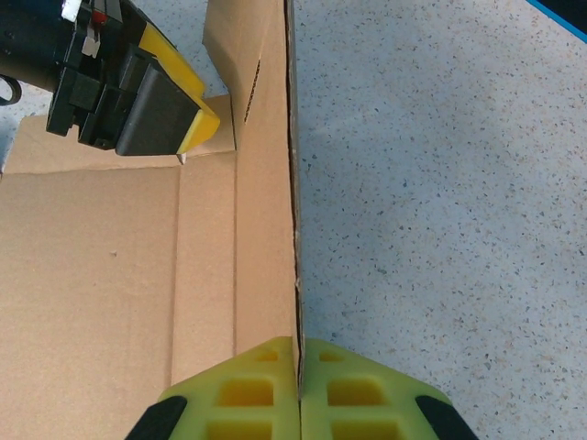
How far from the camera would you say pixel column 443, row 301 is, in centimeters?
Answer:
27.3
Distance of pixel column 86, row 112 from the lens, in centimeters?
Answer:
20.6
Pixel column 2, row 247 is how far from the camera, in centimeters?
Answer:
28.1
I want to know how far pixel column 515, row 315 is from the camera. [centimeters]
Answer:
26.9
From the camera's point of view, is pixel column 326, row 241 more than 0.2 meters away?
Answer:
Yes
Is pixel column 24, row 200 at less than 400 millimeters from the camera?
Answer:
Yes
